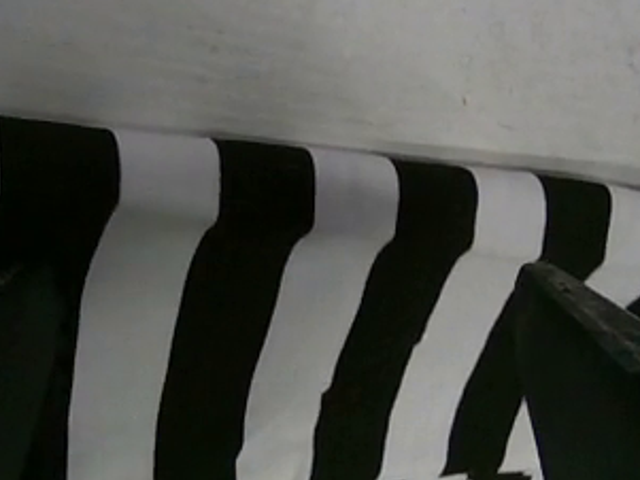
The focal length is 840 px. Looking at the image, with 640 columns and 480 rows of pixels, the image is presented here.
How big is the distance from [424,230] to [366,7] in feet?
0.155

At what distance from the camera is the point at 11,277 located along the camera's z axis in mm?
133

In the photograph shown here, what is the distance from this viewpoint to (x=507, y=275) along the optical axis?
192 millimetres

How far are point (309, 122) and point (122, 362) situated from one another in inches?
2.27

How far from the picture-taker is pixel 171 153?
14.1 cm

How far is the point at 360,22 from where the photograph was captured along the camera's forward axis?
15.5 centimetres

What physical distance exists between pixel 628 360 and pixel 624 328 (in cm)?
1.2

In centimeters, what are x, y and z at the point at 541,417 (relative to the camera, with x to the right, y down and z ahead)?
(3.5, 2.8, 13.5)

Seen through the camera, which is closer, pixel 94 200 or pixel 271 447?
pixel 94 200

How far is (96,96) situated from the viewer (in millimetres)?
141

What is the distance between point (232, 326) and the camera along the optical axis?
16.6 cm

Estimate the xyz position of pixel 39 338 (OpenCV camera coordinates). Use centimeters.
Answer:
(-4.8, 1.7, 14.3)

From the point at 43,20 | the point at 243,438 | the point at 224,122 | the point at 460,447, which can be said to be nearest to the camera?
the point at 43,20

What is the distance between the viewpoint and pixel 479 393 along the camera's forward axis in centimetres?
20.9

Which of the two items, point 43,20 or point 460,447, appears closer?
point 43,20

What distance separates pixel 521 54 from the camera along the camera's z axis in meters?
0.174

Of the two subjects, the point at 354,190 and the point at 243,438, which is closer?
the point at 354,190

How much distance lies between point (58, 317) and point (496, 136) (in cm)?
9.8

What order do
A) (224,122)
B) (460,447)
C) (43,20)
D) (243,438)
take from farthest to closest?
(460,447)
(243,438)
(224,122)
(43,20)

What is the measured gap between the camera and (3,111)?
136 mm

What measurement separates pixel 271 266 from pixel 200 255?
1.5 cm

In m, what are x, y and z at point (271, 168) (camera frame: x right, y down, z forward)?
(-0.009, -0.013, 0.151)
